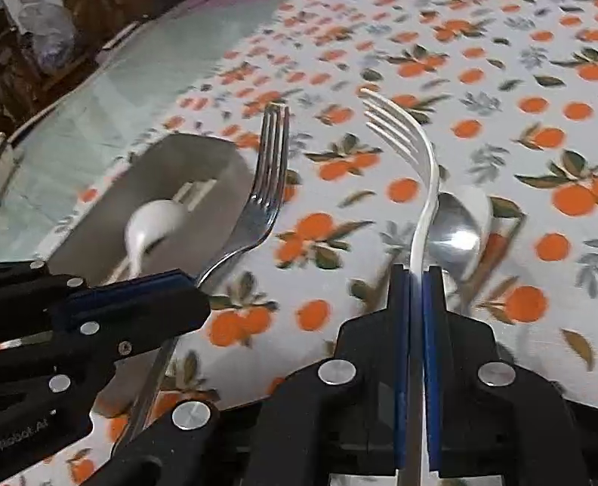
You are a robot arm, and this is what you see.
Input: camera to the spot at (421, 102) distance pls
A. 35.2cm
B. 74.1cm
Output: A.
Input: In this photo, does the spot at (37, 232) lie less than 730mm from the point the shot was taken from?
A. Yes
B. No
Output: A.
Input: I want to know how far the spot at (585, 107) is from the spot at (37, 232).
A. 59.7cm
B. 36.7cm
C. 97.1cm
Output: A.
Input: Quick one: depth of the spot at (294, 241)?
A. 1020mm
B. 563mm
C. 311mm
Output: C.
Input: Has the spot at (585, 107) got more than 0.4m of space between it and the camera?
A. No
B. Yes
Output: A.
